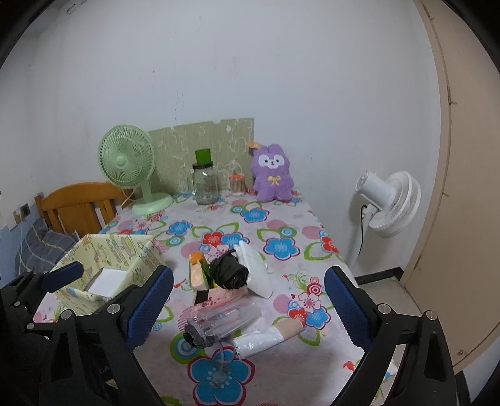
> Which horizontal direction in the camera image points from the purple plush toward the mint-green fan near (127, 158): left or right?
Left.
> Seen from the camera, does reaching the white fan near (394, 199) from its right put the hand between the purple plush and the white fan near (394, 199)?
No.
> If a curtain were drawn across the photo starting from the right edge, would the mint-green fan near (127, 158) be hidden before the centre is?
No.
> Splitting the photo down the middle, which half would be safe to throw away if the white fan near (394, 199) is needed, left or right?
Left.
